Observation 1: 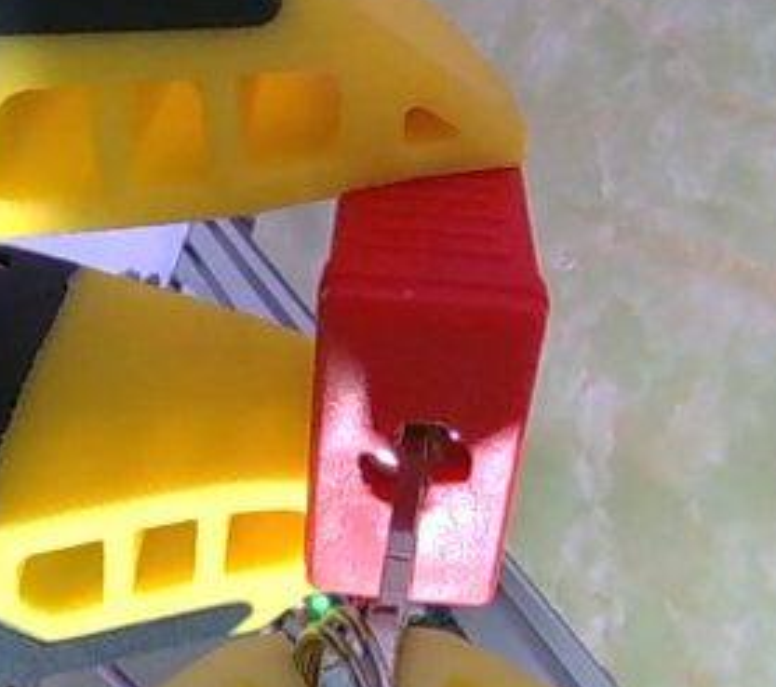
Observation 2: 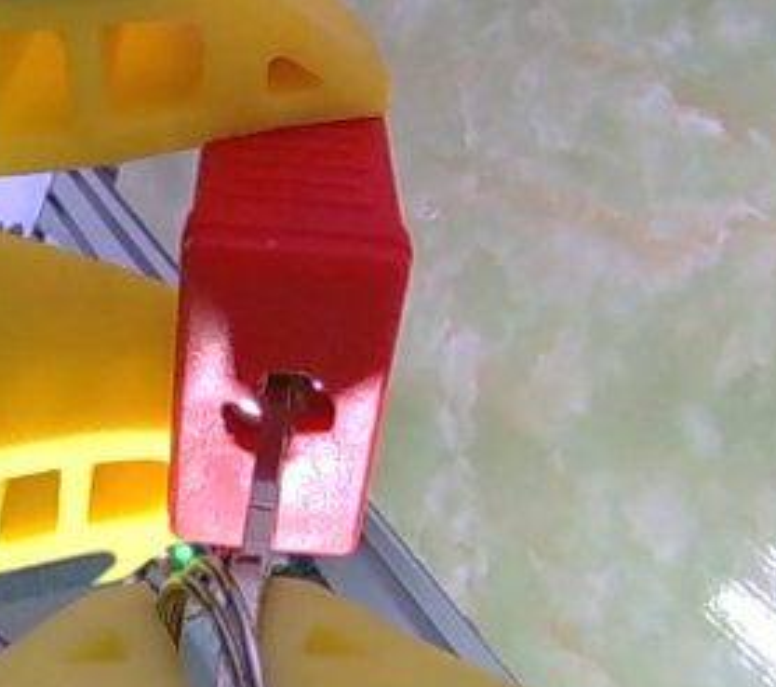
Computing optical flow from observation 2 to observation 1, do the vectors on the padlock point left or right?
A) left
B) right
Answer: B)
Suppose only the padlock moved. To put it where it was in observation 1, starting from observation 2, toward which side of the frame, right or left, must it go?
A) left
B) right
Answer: B)
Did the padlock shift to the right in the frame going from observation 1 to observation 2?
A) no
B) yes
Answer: A)
